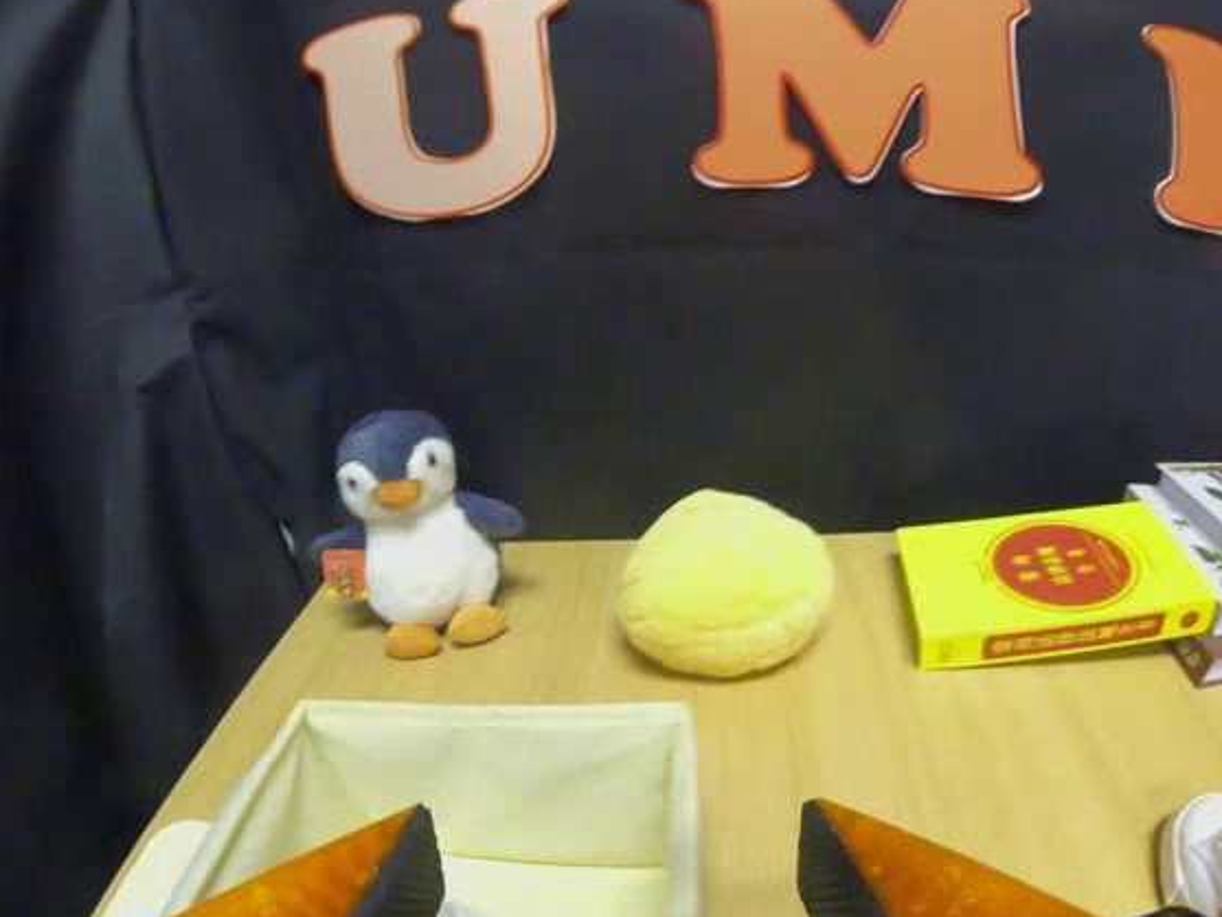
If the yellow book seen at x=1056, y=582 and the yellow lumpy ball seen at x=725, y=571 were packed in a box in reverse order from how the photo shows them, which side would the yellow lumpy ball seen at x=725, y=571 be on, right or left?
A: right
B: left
A: right
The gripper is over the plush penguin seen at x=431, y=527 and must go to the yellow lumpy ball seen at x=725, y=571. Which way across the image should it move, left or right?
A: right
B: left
A: right
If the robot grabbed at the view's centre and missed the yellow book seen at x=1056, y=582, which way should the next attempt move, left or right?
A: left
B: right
B: right
